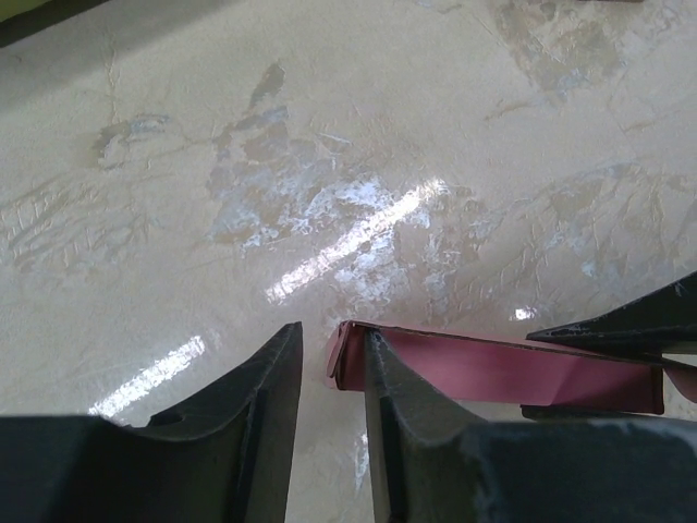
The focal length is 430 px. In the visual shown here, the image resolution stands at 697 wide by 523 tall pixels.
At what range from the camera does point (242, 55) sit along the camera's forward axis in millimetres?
258

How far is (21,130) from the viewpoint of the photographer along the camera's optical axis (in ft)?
0.771

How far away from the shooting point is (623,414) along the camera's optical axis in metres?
0.164

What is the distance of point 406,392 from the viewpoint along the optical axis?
0.087 metres

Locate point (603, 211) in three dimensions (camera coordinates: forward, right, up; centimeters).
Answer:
(26.7, 15.8, 3.4)

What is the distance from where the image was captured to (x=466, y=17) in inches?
11.04

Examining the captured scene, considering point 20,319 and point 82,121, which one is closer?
point 20,319

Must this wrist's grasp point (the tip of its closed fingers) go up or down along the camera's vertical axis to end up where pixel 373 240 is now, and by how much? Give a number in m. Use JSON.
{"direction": "up", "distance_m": 0.039}

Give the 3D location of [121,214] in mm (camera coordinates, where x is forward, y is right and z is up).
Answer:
(233, -130, 28)

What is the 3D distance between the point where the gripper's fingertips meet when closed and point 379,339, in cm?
2.7

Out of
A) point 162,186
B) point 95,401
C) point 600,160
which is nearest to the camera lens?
point 95,401

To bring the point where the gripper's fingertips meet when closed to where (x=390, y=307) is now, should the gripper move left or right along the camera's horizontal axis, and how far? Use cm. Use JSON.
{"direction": "right", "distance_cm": 2.8}

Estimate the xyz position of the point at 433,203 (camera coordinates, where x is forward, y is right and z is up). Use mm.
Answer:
(255, 47, 37)

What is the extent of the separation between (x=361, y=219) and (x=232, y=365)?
0.108 metres

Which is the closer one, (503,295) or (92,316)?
(92,316)

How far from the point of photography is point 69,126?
0.238m

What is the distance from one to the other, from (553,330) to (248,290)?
0.153 meters

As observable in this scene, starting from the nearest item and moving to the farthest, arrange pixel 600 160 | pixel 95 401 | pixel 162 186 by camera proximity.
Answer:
pixel 95 401, pixel 162 186, pixel 600 160

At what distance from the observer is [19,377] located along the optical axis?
8.41 inches

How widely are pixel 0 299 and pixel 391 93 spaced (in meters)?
0.247

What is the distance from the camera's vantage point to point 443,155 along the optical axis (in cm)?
26.1

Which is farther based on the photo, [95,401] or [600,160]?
[600,160]

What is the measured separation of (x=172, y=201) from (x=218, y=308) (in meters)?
0.067

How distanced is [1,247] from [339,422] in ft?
0.664

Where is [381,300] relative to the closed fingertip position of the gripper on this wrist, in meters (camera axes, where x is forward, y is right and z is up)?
(0.093, 0.023, 0.005)

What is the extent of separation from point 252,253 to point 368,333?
125 mm

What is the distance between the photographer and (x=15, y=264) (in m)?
0.223
